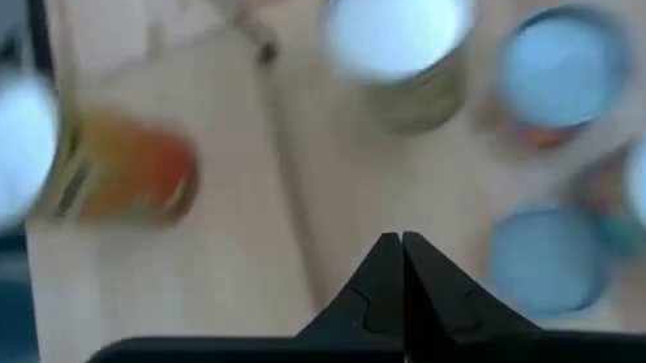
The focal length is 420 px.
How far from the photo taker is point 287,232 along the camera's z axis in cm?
24.9

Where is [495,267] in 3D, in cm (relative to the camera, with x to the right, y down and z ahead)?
(10.3, 5.1, 24.4)

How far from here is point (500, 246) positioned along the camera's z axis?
245 mm

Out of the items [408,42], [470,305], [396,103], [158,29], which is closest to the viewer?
[470,305]

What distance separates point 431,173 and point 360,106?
0.07 m

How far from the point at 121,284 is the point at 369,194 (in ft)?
0.55

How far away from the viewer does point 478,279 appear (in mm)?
252

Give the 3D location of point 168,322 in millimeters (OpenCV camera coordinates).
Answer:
(-94, 86, 264)

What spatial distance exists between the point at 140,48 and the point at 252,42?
0.10 meters

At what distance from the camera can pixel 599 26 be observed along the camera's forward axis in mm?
204

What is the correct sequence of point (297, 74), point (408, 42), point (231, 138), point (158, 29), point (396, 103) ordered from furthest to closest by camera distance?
point (158, 29) > point (297, 74) > point (231, 138) > point (396, 103) > point (408, 42)

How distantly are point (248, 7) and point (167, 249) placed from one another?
0.639 feet

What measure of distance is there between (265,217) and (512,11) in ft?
0.69

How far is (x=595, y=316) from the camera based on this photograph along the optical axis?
229mm

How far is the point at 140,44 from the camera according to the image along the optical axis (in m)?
0.36

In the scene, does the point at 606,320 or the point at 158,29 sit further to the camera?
the point at 158,29

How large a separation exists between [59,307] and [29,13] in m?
0.28

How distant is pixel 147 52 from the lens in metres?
0.36

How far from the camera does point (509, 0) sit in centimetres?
27.1

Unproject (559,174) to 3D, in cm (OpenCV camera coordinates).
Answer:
(14.4, -0.4, 24.6)

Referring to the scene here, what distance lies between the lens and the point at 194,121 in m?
0.28

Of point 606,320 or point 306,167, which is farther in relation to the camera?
point 306,167

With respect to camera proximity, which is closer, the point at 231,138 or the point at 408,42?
the point at 408,42
